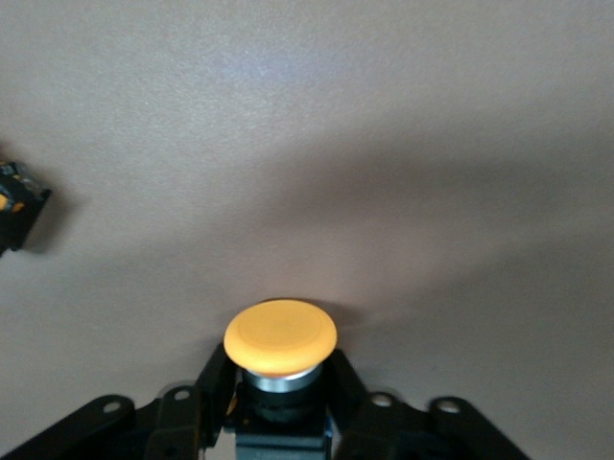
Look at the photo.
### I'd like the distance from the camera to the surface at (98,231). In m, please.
0.148 m

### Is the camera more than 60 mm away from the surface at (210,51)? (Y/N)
Y

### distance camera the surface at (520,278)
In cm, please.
13.7 cm

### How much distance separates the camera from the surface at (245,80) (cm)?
12.7 cm

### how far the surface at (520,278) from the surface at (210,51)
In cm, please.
13.8 cm

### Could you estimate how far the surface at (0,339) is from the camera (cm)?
16.6 cm

